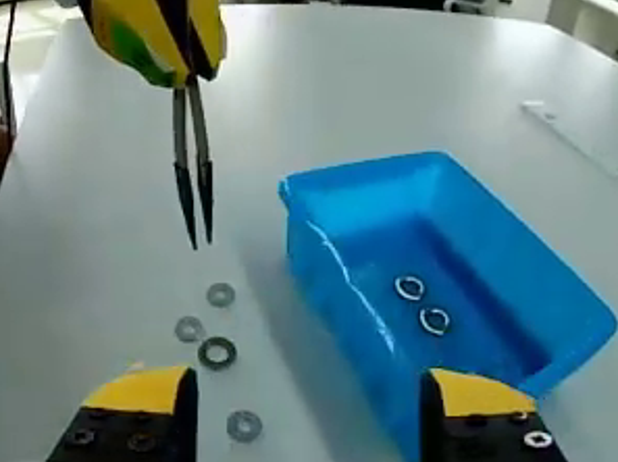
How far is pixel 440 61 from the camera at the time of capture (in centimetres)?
58.7

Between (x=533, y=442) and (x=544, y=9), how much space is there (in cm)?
342.0

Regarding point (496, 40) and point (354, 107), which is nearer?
point (354, 107)

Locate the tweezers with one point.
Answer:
[202, 169]

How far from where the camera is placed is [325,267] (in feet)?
0.70

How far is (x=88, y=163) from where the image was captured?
31.9cm

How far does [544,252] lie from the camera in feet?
0.72

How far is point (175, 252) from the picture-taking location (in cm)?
26.3

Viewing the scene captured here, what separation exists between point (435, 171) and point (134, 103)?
297 mm

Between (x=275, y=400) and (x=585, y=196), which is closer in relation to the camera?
(x=275, y=400)

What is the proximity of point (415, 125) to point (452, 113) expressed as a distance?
0.07 metres

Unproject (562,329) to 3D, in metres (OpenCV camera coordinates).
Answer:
(0.138, 0.058, 0.210)

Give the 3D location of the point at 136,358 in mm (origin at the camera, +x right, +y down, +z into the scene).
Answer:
(-87, 67, 205)

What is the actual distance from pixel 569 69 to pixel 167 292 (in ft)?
2.61

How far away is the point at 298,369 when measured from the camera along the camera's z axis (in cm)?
21.3

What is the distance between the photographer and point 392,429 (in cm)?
18.7

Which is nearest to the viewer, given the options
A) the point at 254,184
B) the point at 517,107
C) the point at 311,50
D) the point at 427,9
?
the point at 254,184

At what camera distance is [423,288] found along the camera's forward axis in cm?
25.7
